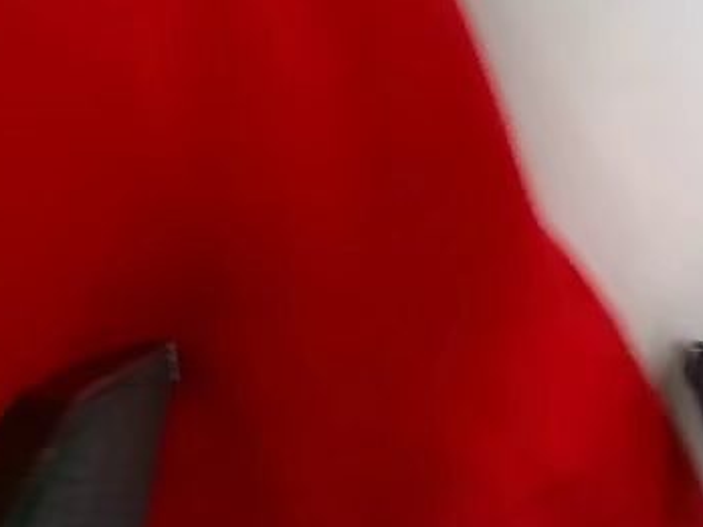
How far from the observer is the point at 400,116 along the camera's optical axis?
3.70 inches

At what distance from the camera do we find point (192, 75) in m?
0.092

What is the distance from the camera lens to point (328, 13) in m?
0.095

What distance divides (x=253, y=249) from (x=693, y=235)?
5.5 cm

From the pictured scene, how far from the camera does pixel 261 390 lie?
0.297ft

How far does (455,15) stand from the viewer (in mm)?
95

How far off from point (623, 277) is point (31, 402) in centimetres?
6.9

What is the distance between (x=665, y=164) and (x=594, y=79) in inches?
0.55

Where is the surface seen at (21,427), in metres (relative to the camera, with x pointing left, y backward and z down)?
(0.029, -0.070, 0.014)

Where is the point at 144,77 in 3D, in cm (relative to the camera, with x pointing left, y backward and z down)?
(2.4, -9.2, -2.1)

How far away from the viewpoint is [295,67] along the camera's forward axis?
0.305 feet

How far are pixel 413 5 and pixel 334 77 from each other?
1.3cm

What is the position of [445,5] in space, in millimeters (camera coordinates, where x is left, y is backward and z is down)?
(-11, -95, -31)

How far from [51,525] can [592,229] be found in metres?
0.069

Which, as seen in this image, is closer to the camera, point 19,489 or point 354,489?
point 19,489

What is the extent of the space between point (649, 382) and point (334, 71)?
54 mm

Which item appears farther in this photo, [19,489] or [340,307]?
[340,307]

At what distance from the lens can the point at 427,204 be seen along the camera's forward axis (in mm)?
91

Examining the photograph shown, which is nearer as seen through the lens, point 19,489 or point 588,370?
point 19,489

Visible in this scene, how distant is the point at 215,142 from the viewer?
0.301 ft

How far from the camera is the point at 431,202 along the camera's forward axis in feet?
0.301
